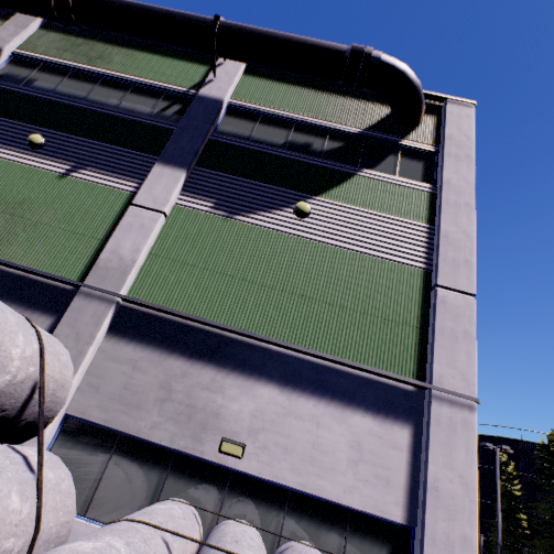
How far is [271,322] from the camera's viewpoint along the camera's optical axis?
8134 millimetres

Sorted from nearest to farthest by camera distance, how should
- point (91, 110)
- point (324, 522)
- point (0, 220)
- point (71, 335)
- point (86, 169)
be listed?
point (324, 522), point (71, 335), point (0, 220), point (86, 169), point (91, 110)

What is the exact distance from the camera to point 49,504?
187 inches

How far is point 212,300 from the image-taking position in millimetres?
8262

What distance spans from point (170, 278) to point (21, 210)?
4.51 meters

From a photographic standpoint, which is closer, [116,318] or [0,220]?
[116,318]

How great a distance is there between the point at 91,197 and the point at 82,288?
286 centimetres

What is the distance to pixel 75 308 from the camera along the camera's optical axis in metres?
7.67

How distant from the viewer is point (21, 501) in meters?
4.19

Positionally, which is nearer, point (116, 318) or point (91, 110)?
point (116, 318)

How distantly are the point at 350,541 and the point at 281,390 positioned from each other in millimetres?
2849

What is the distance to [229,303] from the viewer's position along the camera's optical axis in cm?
826

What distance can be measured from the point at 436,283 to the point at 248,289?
4586mm

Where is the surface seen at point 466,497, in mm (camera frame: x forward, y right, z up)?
(6657, 3465, -4035)

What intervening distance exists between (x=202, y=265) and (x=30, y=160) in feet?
20.2

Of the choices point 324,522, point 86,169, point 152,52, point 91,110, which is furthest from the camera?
point 152,52

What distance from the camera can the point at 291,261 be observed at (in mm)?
8928

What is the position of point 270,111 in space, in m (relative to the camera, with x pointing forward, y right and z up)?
(11.51, -0.23, 5.44)

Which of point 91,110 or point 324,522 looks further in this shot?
point 91,110

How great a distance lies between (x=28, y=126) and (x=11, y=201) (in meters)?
2.93

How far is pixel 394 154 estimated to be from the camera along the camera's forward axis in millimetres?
11198

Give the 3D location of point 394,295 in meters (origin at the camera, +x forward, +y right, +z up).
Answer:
(8.71, 2.86, -0.45)

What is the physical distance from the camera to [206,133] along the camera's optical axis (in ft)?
34.6
